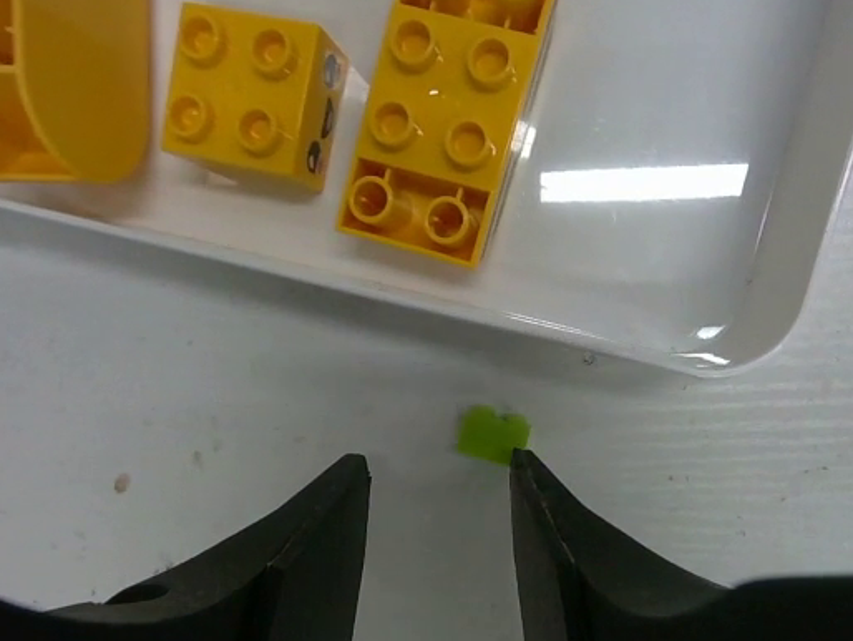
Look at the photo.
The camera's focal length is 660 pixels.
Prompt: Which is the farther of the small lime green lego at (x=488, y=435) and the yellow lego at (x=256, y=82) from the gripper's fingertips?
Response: yellow lego

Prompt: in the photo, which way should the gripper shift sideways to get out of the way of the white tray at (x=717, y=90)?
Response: left

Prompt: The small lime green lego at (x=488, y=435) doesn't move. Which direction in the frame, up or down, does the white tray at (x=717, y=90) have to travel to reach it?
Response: down

